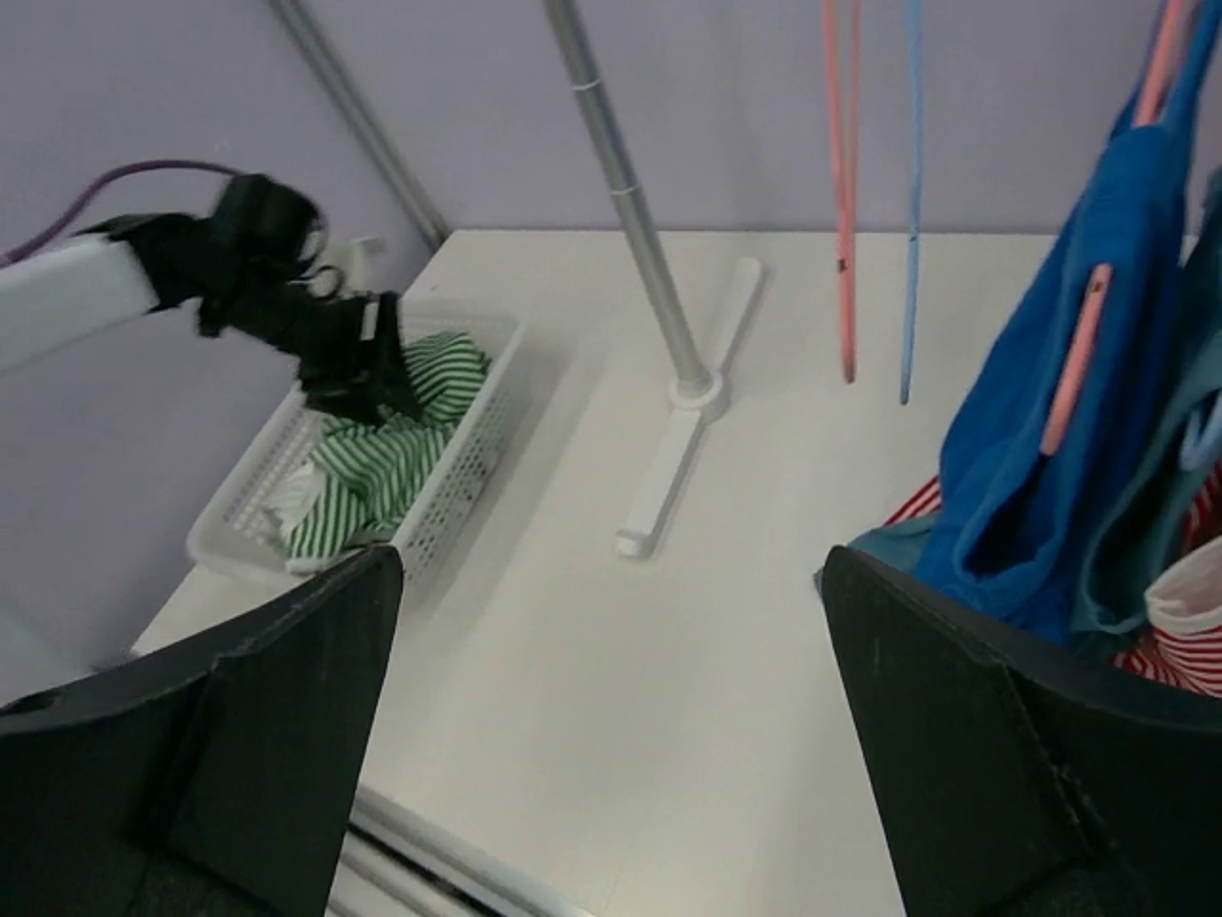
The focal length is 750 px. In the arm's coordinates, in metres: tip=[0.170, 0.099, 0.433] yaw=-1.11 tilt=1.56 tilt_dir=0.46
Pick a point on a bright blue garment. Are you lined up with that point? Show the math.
Bright blue garment: at (1020, 516)
Where the gripper would land if it went straight down: (853, 905)
Offset right in the picture ≈ 0.130 m
Offset up in the picture ≈ 0.133 m
Picture right, in the arm's axes = (cos(yaw), sin(yaw)) = (cos(-1.11), sin(-1.11)) = (0.445, -0.896)
Picture up, in the arm's axes = (-sin(yaw), cos(yaw)) = (0.896, 0.445)
Move = offset right × picture right + offset up × picture up = 0.130 × (0.445, -0.896) + 0.133 × (0.896, 0.445) = (0.177, -0.057) m
Target = tip + move = (0.170, 0.099) + (0.177, -0.057) = (0.347, 0.042) m
Distance to move = √(0.177² + (-0.057)²) = 0.186 m
Lined up (within 0.02 m)? 0.186 ≥ 0.02, so no
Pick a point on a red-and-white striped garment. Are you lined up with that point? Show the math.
Red-and-white striped garment: at (1186, 660)
Where the gripper would land if it went straight down: (853, 905)
Offset right in the picture ≈ 0.176 m
Offset up in the picture ≈ 0.059 m
Picture right, in the arm's axes = (cos(yaw), sin(yaw)) = (cos(-1.11), sin(-1.11)) = (0.445, -0.896)
Picture up, in the arm's axes = (-sin(yaw), cos(yaw)) = (0.896, 0.445)
Move = offset right × picture right + offset up × picture up = 0.176 × (0.445, -0.896) + 0.059 × (0.896, 0.445) = (0.131, -0.131) m
Target = tip + move = (0.170, 0.099) + (0.131, -0.131) = (0.301, -0.032) m
Distance to move = √(0.131² + (-0.131)²) = 0.185 m
Lined up (within 0.02 m)? 0.185 ≥ 0.02, so no
